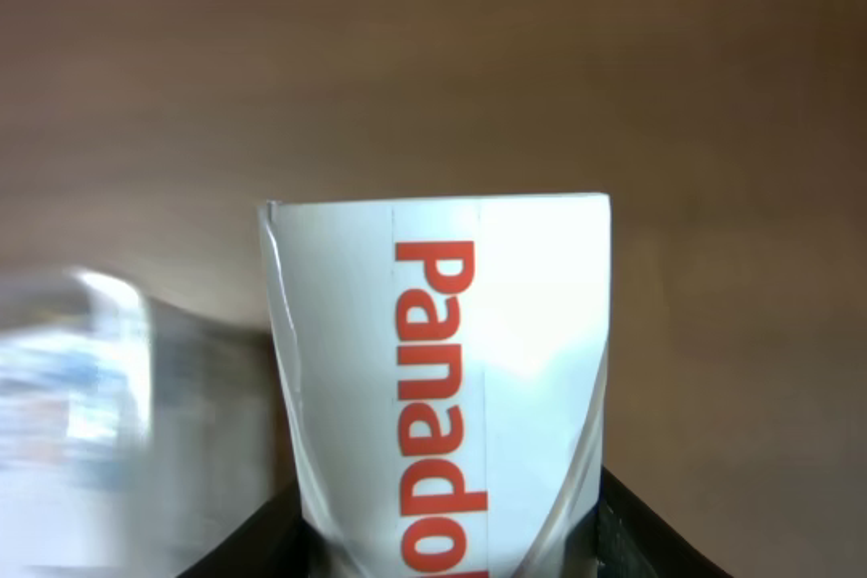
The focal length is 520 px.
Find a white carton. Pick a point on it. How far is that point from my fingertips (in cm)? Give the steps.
Where the fingertips would meet: at (466, 478), depth ≈ 9.5 cm
White carton: at (437, 294), depth ≈ 6.9 cm
Ahead = object depth - fingertip depth = 6.9 - 9.5 = -2.6 cm
Right of the fingertips ≈ -0.4 cm
Down from the fingertips ≈ -3.4 cm
Straight-line distance = √(ahead² + right² + down²) = √((-2.6)² + (-0.4)² + (-3.4)²) = 4.3 cm
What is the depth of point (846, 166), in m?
0.234
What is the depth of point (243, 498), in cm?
24.9
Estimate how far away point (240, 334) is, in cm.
26.5
